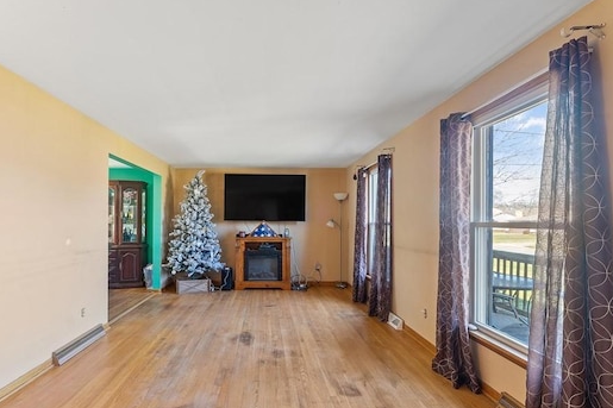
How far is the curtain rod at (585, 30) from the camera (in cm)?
158.3
